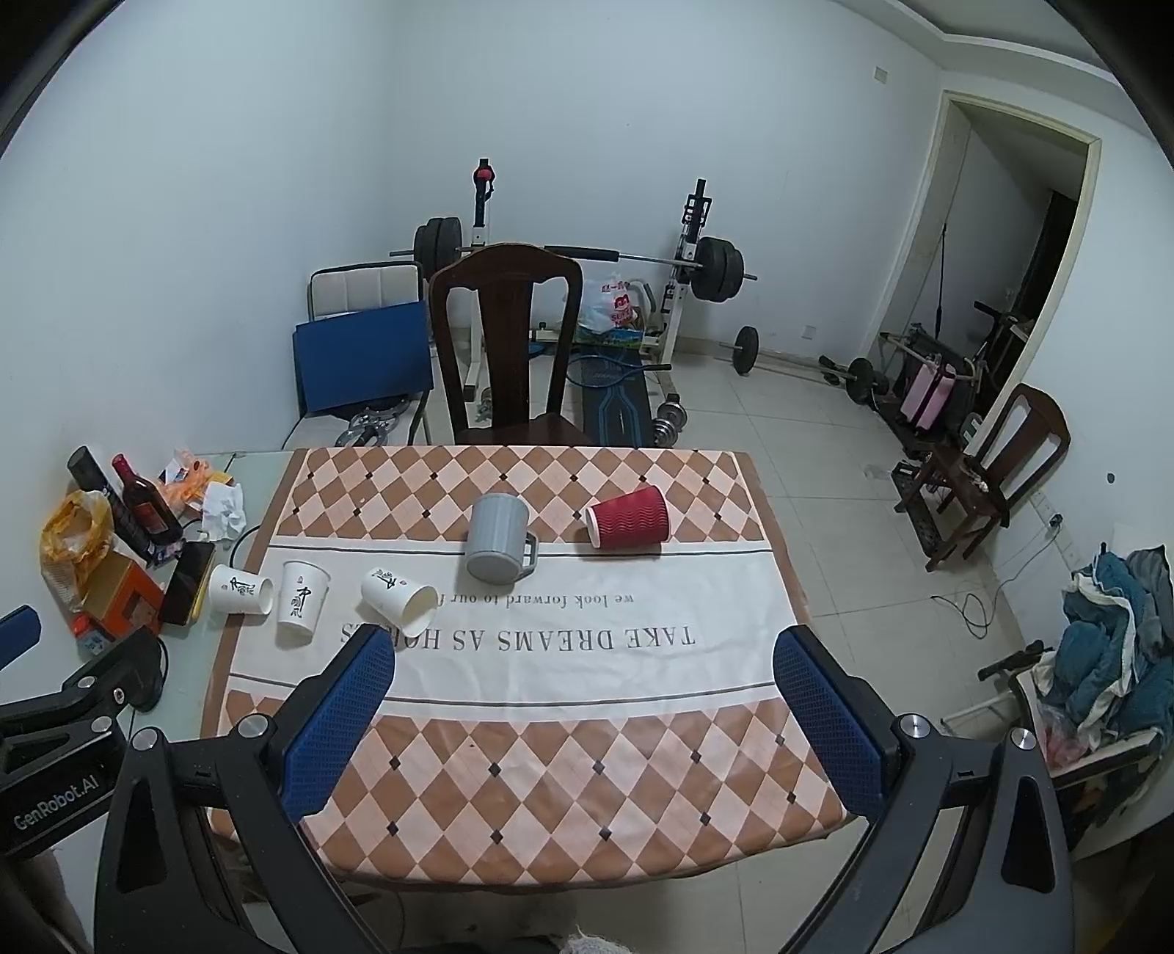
If I drag the red ribbed cup at (633, 518) straight toward the white paper cup at (409, 604), which way does it move in the image, left or right?
(1) left
(2) right

(1)

If you faced the camera, which of your ears, right or left, would be nearer to the white paper cup at (409, 604)?
(1) right
(2) left

(1)

